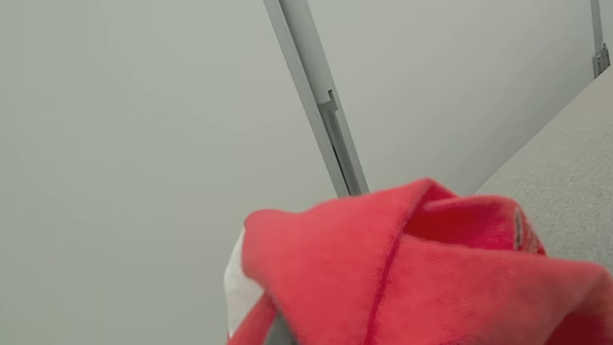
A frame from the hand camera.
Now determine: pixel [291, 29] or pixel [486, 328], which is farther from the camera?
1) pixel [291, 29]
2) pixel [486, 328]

1) pixel [291, 29]

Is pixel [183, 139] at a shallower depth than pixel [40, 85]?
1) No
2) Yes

1) No

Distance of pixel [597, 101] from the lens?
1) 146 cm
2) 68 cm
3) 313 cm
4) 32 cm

2) 68 cm

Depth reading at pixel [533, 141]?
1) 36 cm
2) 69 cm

2) 69 cm

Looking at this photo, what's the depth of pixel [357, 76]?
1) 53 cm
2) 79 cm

2) 79 cm

